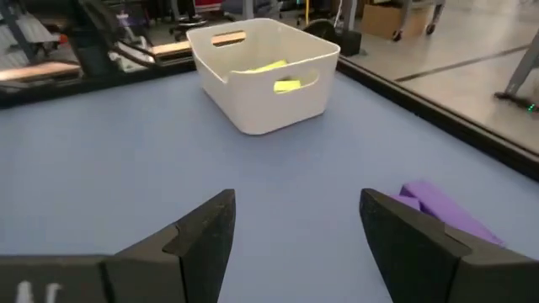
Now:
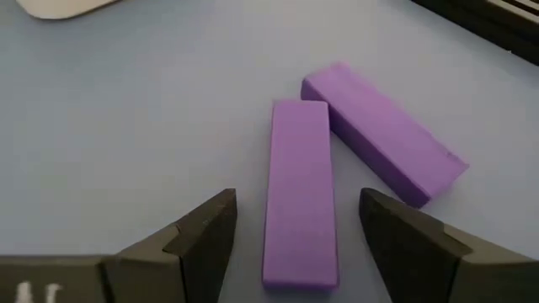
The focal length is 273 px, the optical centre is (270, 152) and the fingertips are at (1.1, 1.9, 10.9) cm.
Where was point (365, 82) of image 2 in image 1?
[440, 191]
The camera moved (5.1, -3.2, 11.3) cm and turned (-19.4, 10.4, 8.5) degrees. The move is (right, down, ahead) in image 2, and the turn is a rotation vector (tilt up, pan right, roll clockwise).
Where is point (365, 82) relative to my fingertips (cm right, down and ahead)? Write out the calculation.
Same point in image 1: (440, 191)
Lens distortion: small, but the parallax is too slight for a reliable depth
Depth ≈ 11.9 cm
Right of the camera = (x - centre x) × depth / focal length = (365 - 270) × 11.9 / 273 = 4.1 cm
Down from the camera = (y - centre y) × depth / focal length = (82 - 152) × 11.9 / 273 = -3.1 cm
Offset = (right, down, depth) - fingertips = (4.1, -3.1, 11.9) - (1.1, 1.9, 10.9) = (3.0, -5.0, 1.0) cm
Between the fingers? no
